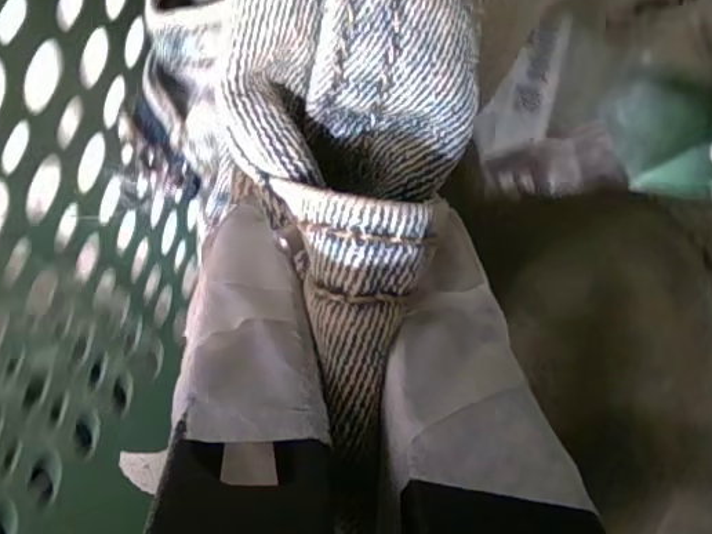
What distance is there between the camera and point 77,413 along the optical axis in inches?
12.57

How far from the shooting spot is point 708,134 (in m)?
0.390

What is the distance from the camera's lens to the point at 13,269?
269 mm

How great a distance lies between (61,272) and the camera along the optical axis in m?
0.295

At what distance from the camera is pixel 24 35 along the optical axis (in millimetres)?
245

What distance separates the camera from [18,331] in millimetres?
279

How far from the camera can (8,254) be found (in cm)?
26.5

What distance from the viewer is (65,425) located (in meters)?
0.313
